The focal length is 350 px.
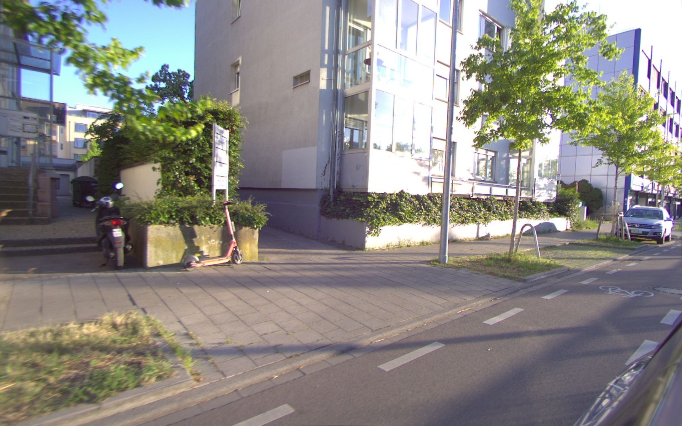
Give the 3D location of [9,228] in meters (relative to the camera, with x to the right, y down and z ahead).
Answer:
(-7.15, 0.42, 7.71)

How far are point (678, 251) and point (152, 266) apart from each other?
1699 centimetres

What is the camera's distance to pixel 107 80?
105 inches

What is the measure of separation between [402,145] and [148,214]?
939 centimetres

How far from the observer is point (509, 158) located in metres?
18.3

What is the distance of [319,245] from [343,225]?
3.47 feet

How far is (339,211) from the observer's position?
1013cm

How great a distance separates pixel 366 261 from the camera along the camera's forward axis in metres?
7.60

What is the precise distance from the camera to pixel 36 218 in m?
8.58

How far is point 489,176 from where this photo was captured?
17.4 metres

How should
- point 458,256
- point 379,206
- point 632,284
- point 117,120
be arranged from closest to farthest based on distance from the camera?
point 632,284 < point 458,256 < point 379,206 < point 117,120

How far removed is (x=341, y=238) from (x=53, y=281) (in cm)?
654

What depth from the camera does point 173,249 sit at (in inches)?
246

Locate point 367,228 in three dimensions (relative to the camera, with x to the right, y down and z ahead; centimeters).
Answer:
(83, 51, 931)

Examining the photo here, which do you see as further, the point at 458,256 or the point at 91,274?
the point at 458,256

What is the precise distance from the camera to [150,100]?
2647 millimetres

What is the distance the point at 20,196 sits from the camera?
9093 millimetres

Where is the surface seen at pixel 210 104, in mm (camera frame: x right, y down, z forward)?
(-996, -794, 2775)

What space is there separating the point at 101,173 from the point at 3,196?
12.1ft

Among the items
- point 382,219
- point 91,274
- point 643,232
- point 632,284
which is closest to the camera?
point 91,274

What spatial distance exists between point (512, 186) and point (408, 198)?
755 centimetres

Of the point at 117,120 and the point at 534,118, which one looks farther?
the point at 117,120

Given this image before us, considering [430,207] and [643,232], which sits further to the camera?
[643,232]
